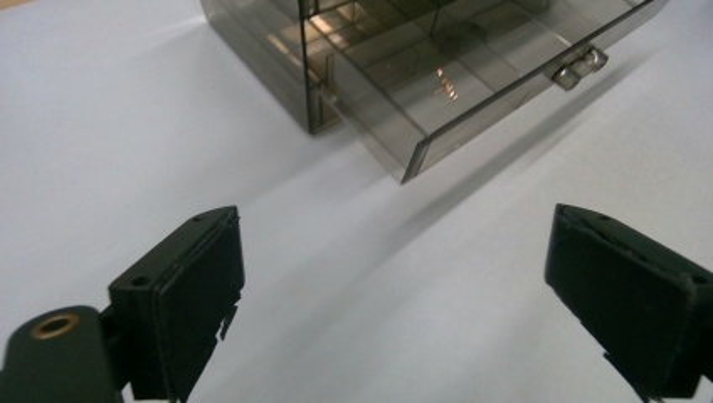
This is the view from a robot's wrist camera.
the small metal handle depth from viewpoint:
0.183 m
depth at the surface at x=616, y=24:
0.184 m
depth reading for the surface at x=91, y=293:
0.161 m
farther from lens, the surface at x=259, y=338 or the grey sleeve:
no grey sleeve in view
